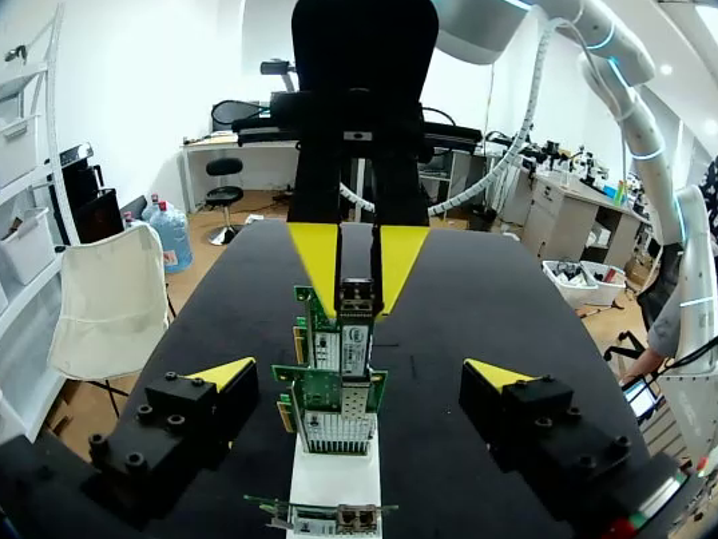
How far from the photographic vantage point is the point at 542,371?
1.036 feet

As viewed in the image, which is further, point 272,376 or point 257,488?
point 272,376

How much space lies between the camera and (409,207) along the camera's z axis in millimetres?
147

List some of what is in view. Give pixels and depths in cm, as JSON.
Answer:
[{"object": "module", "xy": [354, 298], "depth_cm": 13.1}]

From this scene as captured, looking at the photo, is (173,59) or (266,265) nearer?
(266,265)

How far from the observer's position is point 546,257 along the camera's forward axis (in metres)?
1.691

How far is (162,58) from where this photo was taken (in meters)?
1.441

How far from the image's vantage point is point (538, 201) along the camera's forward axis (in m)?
1.722

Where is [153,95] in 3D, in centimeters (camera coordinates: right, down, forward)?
(-172.6, -143.4, 153.3)

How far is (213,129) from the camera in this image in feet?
8.486

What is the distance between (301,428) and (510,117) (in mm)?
3214

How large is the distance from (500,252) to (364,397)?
1.836 ft

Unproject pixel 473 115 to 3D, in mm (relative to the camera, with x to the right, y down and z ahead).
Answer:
(1191, -1576, 2416)

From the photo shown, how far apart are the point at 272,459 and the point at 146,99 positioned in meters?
2.594

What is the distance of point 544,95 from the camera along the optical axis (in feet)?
6.910

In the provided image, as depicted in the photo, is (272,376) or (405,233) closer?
(405,233)

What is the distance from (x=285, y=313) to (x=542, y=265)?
1890mm

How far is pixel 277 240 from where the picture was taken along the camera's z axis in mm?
582
